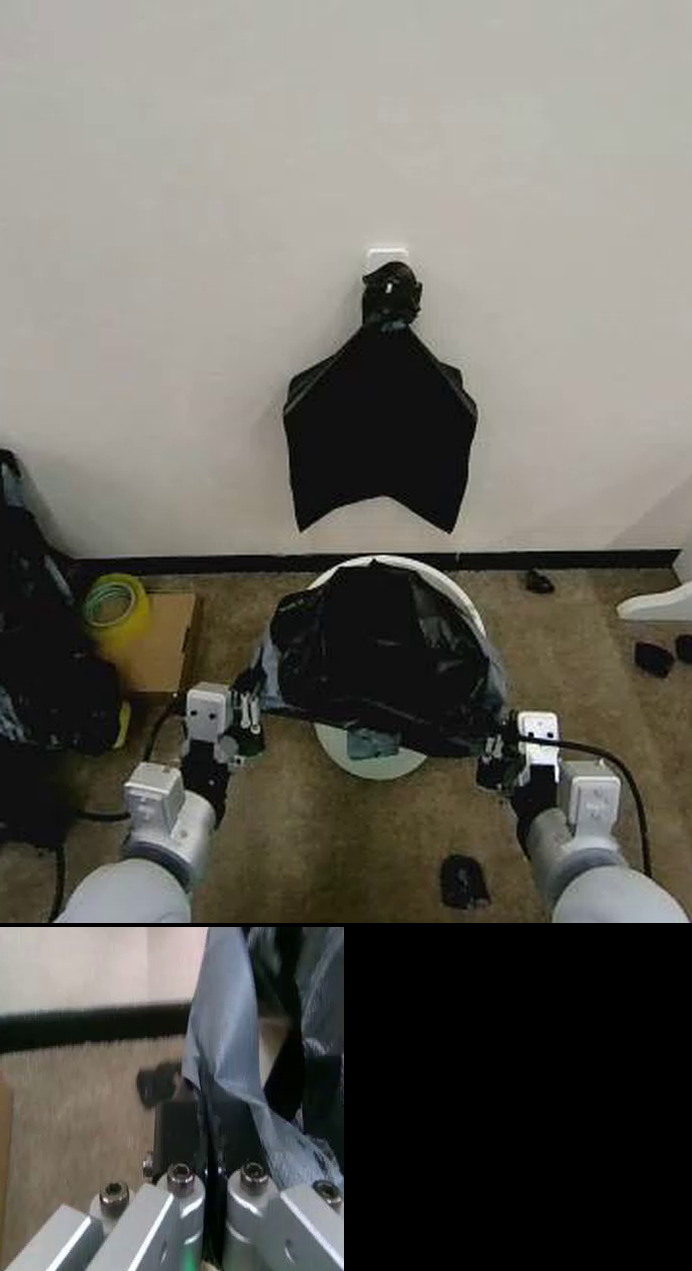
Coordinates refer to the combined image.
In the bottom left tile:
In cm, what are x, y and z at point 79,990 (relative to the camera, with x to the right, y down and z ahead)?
(-13.3, -12.0, 47.4)

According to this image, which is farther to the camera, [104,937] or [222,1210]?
[104,937]

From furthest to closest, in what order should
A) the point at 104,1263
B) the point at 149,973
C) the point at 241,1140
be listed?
the point at 149,973
the point at 241,1140
the point at 104,1263

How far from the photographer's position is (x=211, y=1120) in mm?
115

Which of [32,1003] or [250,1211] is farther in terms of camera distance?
[32,1003]

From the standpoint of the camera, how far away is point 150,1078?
0.51m

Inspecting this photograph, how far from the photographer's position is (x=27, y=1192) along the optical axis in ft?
1.27

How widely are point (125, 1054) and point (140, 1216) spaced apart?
45.9 centimetres

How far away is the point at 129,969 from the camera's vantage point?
0.47 metres

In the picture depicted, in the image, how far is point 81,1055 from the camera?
51.0 centimetres

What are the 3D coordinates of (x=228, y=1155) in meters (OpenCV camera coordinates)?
(0.018, 0.013, 0.102)

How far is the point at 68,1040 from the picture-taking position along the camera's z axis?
509mm

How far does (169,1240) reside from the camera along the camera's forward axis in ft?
0.26

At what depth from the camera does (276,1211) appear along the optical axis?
0.261 feet

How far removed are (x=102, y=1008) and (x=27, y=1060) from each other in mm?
129

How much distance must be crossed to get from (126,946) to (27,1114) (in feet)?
0.73

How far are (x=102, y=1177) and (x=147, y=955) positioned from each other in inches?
9.58

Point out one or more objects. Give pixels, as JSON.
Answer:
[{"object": "garbage bag", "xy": [321, 999]}]
